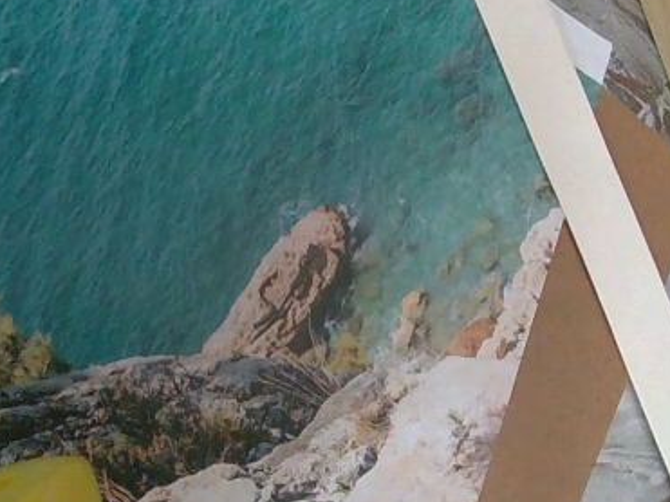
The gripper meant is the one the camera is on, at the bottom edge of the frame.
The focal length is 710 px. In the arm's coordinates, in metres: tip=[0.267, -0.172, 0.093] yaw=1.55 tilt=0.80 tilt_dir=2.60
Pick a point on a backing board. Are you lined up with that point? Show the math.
Backing board: at (562, 394)
Going straight down, the gripper lands at: (285, 455)
Offset right in the image ≈ 0.078 m
Offset up in the image ≈ 0.014 m
Image right, in the arm's axes = (cos(yaw), sin(yaw)) = (cos(1.55), sin(1.55)) = (0.021, 1.000)
Image up, in the arm's axes = (-sin(yaw), cos(yaw)) = (-1.000, 0.021)
Move = offset right × image right + offset up × image up = 0.078 × (0.021, 1.000) + 0.014 × (-1.000, 0.021) = (-0.012, 0.078) m
New position = tip + move = (0.267, -0.172) + (-0.012, 0.078) = (0.255, -0.094) m
Distance to move = √((-0.012)² + 0.078²) = 0.079 m
Lined up (within 0.02 m)? 0.079 ≥ 0.02, so no
